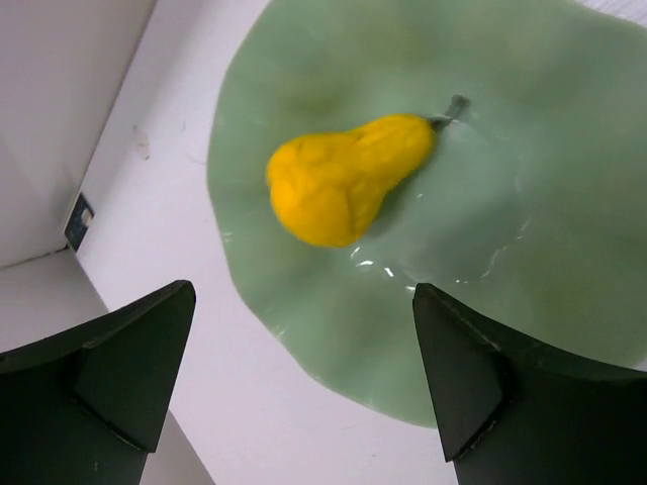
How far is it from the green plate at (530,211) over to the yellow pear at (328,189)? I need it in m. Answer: 0.104
